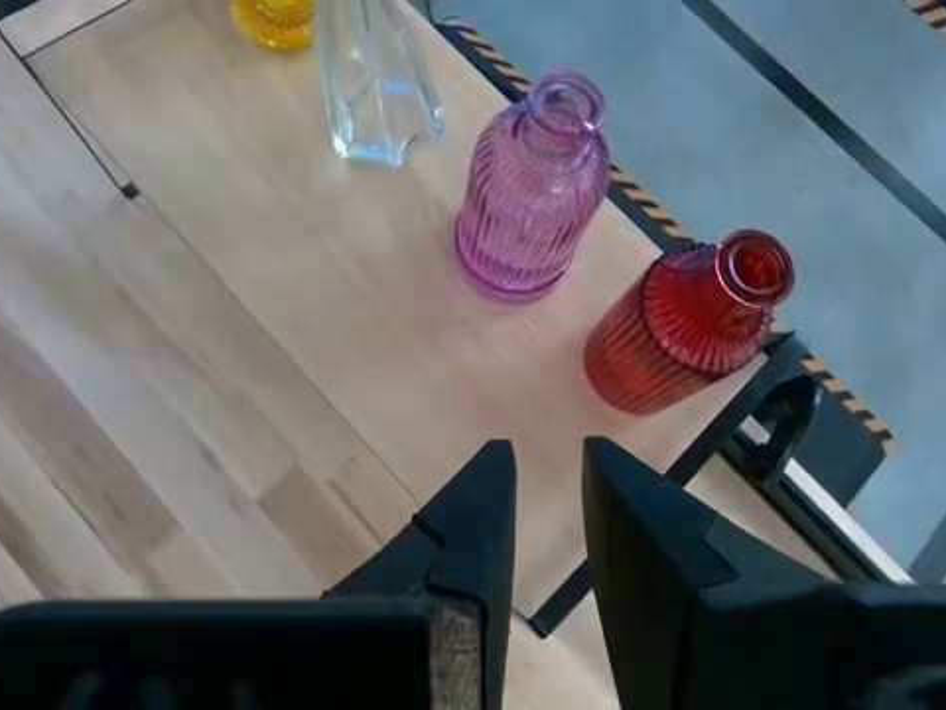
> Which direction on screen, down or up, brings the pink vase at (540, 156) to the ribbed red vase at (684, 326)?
down
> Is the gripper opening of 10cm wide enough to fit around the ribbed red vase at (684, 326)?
Yes
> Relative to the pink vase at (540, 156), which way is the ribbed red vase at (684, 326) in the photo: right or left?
right
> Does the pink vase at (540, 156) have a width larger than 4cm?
Yes
